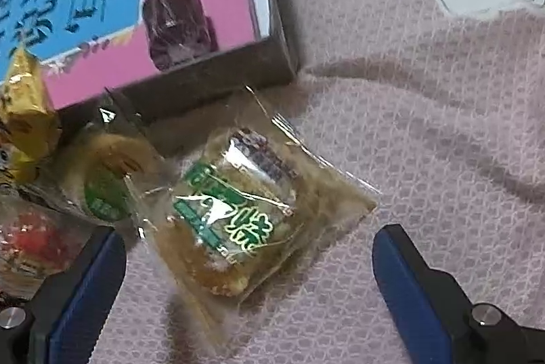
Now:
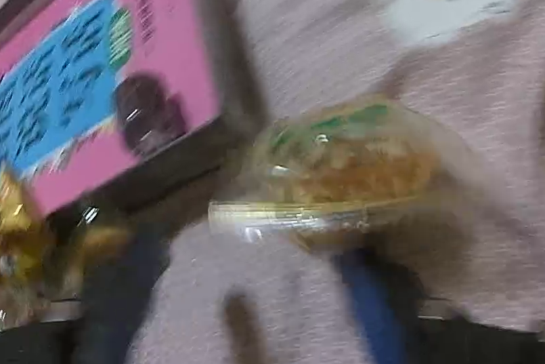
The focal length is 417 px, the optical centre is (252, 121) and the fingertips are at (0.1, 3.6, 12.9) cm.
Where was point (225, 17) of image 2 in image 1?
out of view
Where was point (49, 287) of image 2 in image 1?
[45, 187]
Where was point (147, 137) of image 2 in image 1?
[174, 49]
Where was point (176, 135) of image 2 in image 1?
[209, 50]
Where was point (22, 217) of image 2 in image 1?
[38, 102]
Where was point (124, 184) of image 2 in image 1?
[146, 90]
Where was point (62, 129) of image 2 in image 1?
[68, 34]
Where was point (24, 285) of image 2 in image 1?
[12, 187]
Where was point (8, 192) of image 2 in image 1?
[22, 76]
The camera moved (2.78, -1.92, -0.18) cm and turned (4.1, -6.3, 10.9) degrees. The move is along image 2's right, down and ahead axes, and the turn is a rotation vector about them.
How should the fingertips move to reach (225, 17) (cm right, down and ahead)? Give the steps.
In image 1: out of view, so can't triangulate
Depth by eye ≈ 19.2 cm
Right of the camera = (x - centre x) × depth / focal length = (225 - 252) × 19.2 / 417 = -1.2 cm
Down from the camera = (y - centre y) × depth / focal length = (17 - 121) × 19.2 / 417 = -4.8 cm
Offset = (right, down, depth) - fingertips = (-1.2, -4.8, 19.2) - (0.1, 3.6, 12.9) = (-1.3, -8.4, 6.3) cm
Between the fingers? no
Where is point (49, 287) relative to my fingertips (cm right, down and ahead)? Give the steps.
In image 1: (45, 187)
Lens distortion: too large to triangulate
Depth by eye ≈ 14.8 cm
Right of the camera ≈ -8.4 cm
Down from the camera ≈ 6.9 cm
Offset = (right, down, depth) - fingertips = (-8.4, 6.9, 14.8) - (0.1, 3.6, 12.9) = (-8.5, 3.3, 1.9) cm
Between the fingers? no
